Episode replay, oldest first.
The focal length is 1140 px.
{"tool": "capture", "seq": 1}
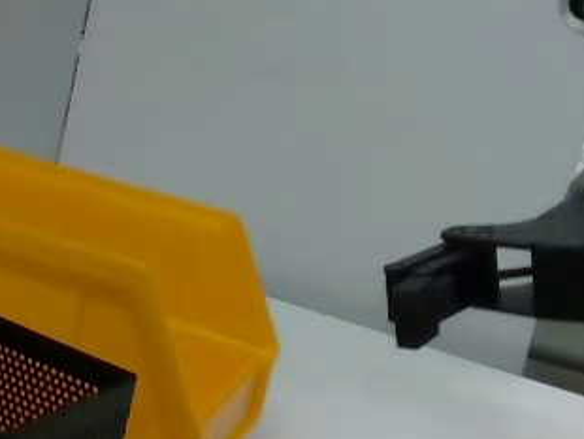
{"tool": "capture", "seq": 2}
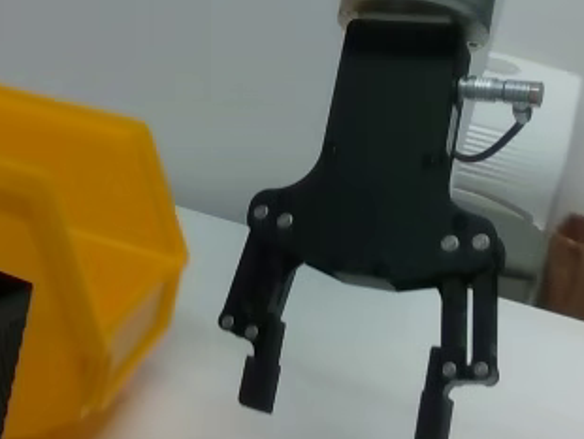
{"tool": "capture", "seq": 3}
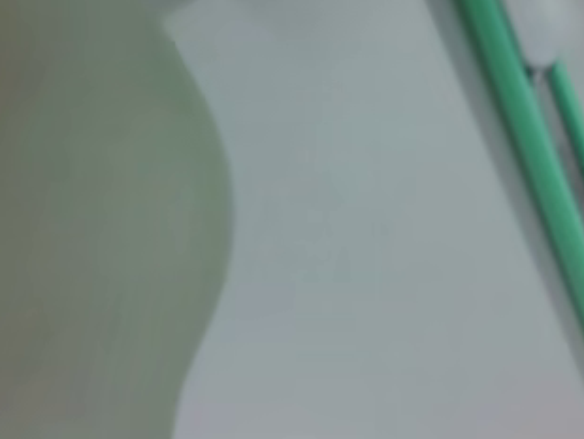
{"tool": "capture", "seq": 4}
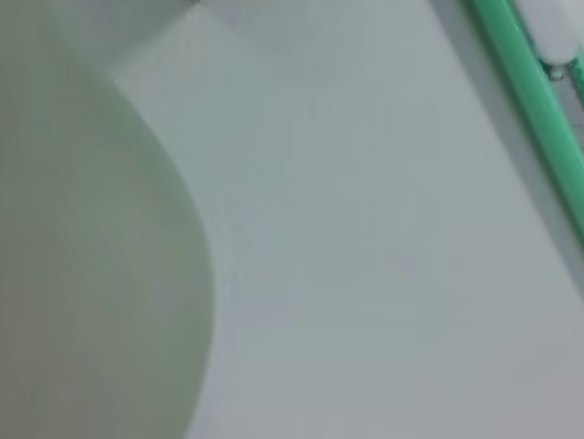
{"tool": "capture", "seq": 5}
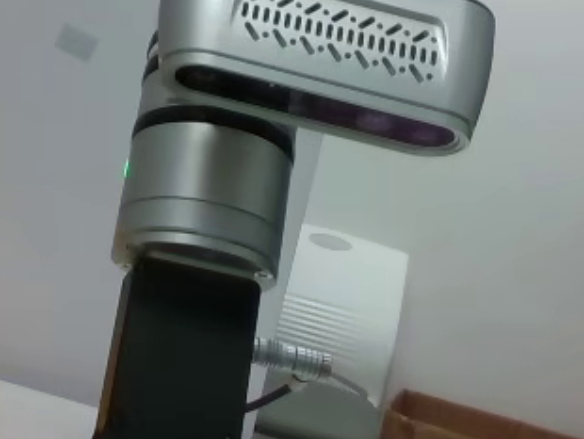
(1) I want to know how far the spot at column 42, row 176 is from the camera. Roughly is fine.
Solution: Approx. 879 mm.
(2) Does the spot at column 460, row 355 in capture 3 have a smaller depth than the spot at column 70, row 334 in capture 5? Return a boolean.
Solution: True
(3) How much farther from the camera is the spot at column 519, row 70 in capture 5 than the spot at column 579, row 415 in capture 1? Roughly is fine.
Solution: 2137 mm.
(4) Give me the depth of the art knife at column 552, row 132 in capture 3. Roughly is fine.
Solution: Approx. 271 mm.
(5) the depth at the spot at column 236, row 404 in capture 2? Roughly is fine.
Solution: Approx. 564 mm.
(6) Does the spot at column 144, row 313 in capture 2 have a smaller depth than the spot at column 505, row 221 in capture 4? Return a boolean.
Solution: False
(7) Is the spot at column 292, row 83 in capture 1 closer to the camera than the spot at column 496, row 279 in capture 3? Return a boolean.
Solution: False
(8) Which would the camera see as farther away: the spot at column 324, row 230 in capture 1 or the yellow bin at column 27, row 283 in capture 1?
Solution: The spot at column 324, row 230 in capture 1.
